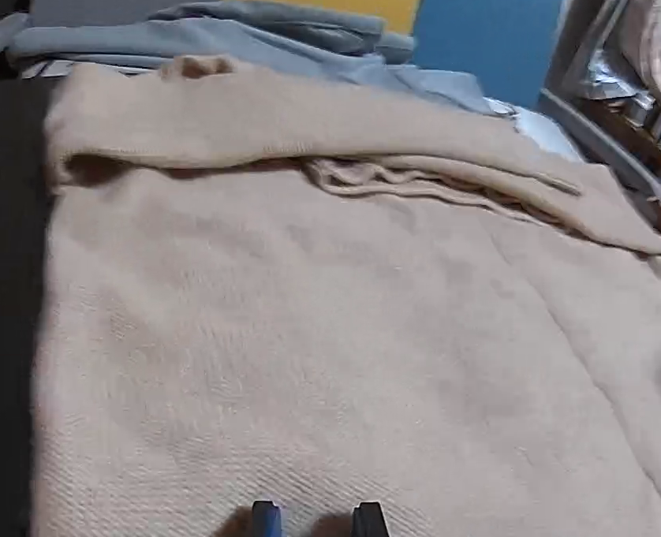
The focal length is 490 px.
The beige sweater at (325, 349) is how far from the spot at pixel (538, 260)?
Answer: 16.7 centimeters.
